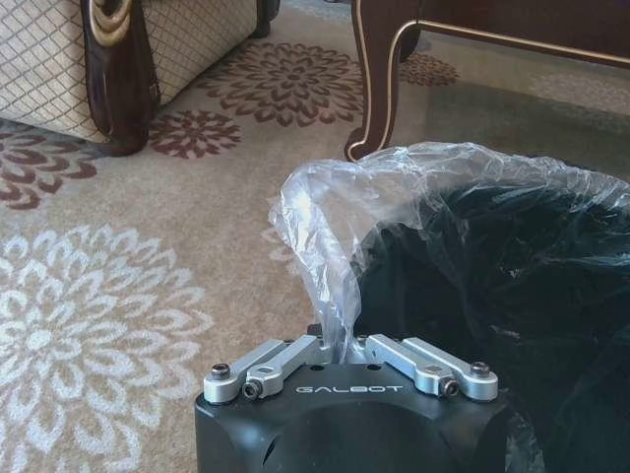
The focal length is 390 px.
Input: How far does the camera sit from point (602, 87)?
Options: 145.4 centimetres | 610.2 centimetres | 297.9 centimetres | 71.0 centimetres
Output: 145.4 centimetres
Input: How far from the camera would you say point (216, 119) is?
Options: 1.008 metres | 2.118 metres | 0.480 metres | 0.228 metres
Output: 1.008 metres
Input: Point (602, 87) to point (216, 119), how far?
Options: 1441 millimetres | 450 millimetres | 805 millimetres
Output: 1441 millimetres
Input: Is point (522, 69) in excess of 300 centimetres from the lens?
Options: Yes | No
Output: No
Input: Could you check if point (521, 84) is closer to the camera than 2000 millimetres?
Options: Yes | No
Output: Yes
